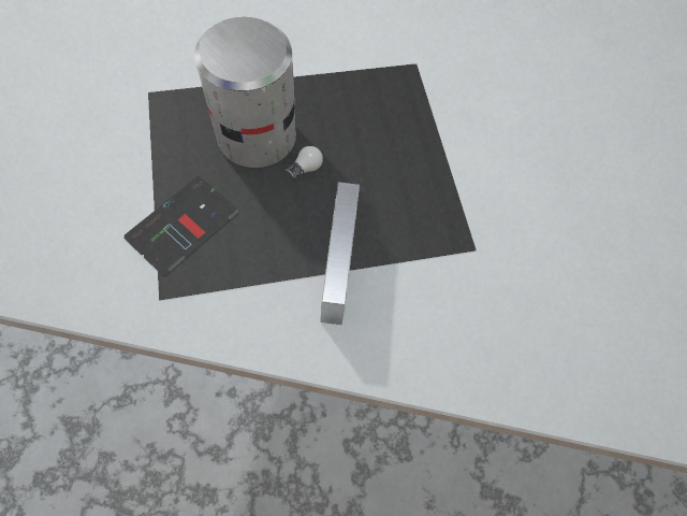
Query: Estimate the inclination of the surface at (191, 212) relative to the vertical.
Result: 90 degrees.
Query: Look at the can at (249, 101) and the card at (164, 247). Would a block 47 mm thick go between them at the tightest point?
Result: No.
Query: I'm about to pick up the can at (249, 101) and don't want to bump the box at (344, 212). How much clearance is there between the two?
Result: 71 mm.
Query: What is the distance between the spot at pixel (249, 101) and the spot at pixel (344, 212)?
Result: 110 mm.
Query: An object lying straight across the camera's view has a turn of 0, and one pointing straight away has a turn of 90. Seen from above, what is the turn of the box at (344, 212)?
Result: 84 degrees.
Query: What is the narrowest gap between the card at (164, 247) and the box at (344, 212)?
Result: 85 mm.
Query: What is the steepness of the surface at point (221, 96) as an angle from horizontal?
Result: 90 degrees.
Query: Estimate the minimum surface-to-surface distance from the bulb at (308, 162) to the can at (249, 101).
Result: 11 mm.
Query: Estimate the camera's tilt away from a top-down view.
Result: 24 degrees.
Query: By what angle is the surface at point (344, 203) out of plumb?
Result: 90 degrees.
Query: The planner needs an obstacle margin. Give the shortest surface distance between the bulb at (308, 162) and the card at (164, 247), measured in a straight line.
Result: 54 mm.
